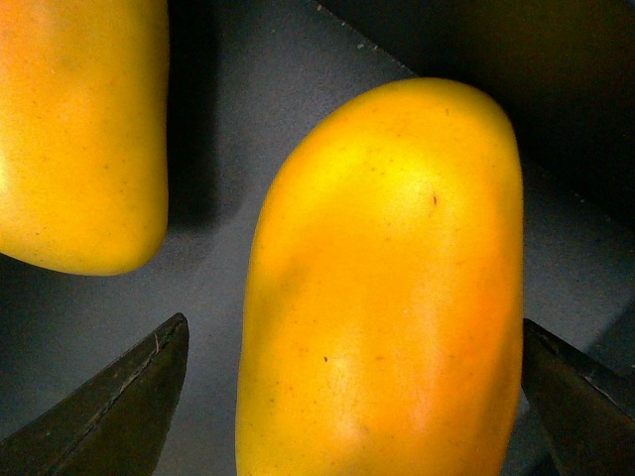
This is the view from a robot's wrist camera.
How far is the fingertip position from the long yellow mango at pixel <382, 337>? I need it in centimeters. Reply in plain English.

My estimate: 3.6 cm.

